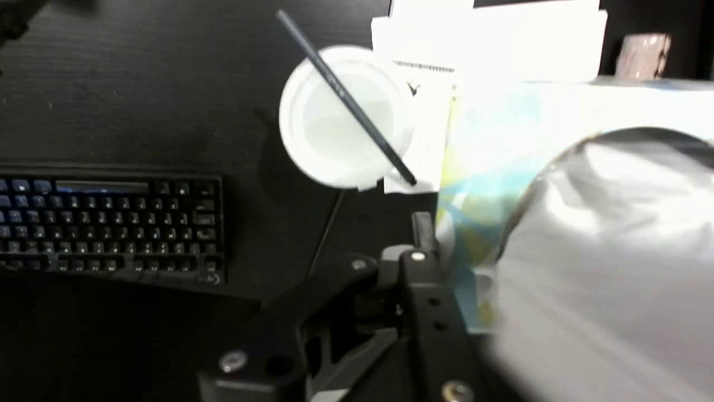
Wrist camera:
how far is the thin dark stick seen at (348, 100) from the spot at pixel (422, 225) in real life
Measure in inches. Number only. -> 6.8
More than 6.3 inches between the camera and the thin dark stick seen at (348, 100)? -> Yes
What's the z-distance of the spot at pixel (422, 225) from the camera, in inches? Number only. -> 6.0
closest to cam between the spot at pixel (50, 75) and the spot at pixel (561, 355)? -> spot at pixel (561, 355)
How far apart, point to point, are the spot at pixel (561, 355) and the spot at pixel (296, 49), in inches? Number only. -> 18.6
